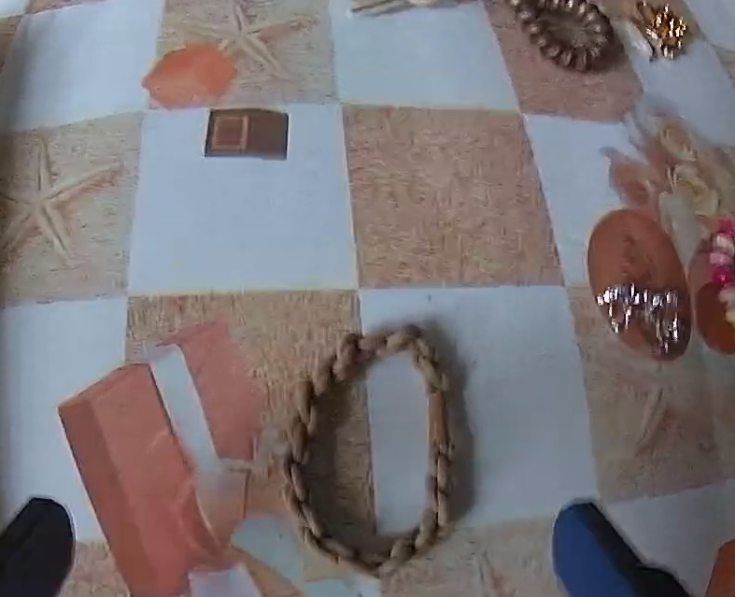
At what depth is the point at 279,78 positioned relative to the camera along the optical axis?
183 millimetres

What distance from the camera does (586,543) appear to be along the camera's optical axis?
0.299 feet

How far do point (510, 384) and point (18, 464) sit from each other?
13.6cm

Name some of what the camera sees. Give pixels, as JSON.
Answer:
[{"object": "braided tan bracelet", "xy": [374, 450]}]

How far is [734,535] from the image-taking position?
14.7cm

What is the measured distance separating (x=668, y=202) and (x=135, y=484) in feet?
0.642

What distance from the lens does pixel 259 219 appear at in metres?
0.162

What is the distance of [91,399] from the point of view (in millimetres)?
137

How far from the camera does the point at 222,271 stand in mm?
155

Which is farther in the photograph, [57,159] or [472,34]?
[472,34]

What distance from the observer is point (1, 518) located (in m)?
0.121

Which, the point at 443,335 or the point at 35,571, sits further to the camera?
the point at 443,335

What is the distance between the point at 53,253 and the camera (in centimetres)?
15.0

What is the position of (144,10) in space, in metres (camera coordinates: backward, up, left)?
(-0.190, 0.112, 0.082)

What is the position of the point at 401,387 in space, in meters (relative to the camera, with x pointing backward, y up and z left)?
(-0.150, -0.023, -0.009)

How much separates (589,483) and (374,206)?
0.101 metres

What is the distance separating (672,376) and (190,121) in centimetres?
17.2

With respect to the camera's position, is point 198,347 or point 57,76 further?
point 57,76
